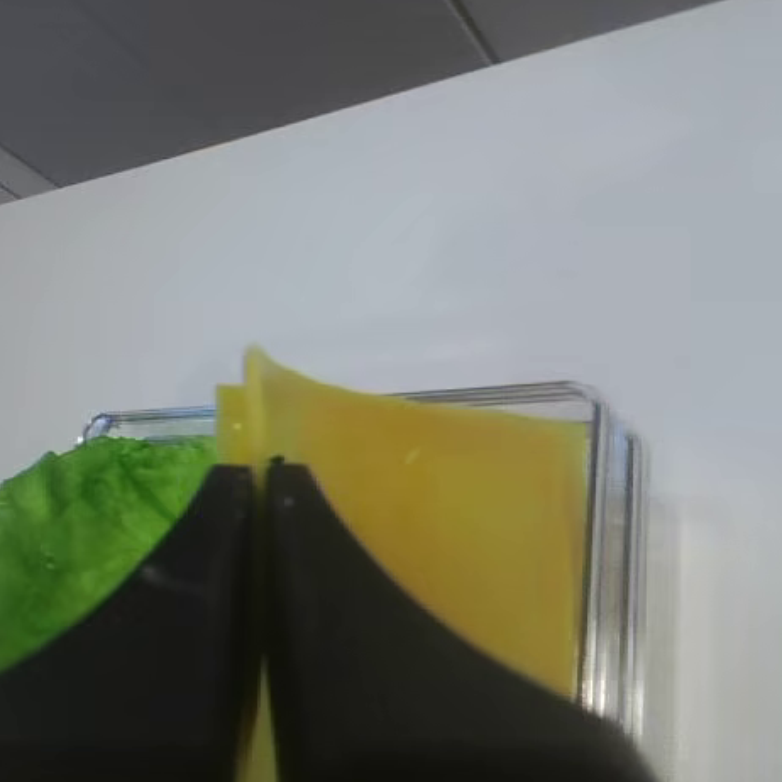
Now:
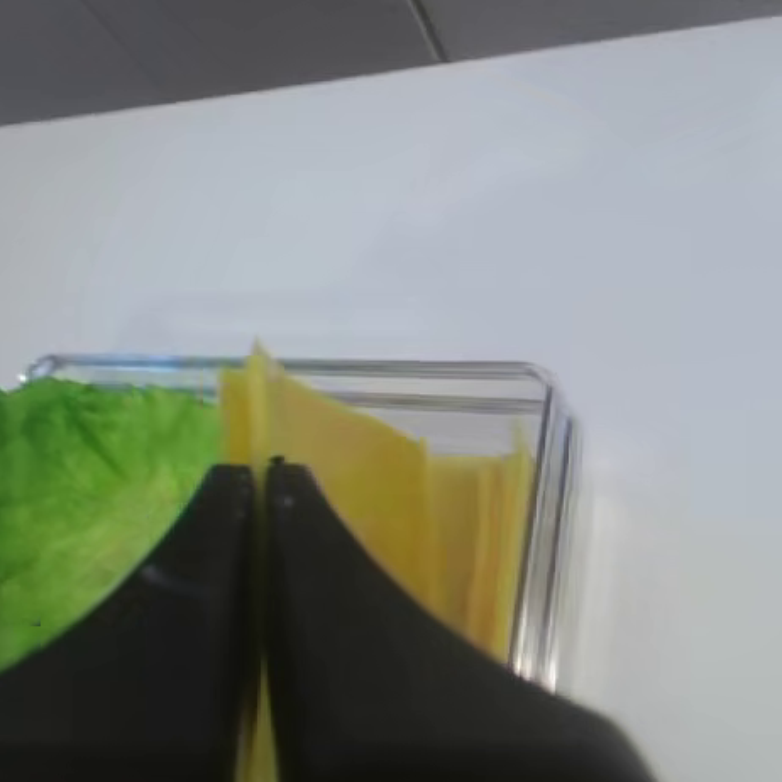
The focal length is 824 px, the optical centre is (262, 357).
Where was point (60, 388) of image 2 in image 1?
[113, 446]
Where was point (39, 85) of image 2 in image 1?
[102, 140]
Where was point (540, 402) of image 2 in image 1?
[589, 422]
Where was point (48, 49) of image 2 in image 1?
[105, 106]
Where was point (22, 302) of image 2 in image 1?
[86, 358]
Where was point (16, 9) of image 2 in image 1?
[71, 72]
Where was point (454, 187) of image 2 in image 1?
[496, 195]
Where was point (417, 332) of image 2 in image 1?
[471, 351]
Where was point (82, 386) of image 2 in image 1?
[135, 443]
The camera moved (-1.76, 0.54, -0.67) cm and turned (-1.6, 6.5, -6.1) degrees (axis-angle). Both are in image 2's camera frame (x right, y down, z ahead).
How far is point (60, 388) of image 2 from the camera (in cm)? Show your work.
Same point in image 1: (113, 446)
Lens distortion: small
Without the rotation = (113, 446) rotated by (1.6, -6.5, 6.1) degrees = (7, 403)
Parallax in x = 7 − 60 = -53 px
Pixels from centre = 7 − 262 = -255 px
Depth = (focal length × move right − pixels from centre × move ahead) / parallax = (824 × (-1.76) − (-255) × (-0.67)) / (-53) = (-1450.24 − 170.85) / (-53) = -1621.09 / (-53) = 30.6 cm
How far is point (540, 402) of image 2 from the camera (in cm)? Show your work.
Same point in image 1: (589, 422)
Lens distortion: small
Without the rotation = (589, 422) rotated by (1.6, -6.5, 6.1) degrees = (477, 425)
Parallax in x = 477 − 540 = -63 px
Pixels from centre = 477 − 262 = 215 px
Depth = (focal length × move right − pixels from centre × move ahead) / parallax = (824 × (-1.76) − 215 × (-0.67)) / (-63) = (-1450.24 − (-144.05)) / (-63) = -1306.19 / (-63) = 20.7 cm
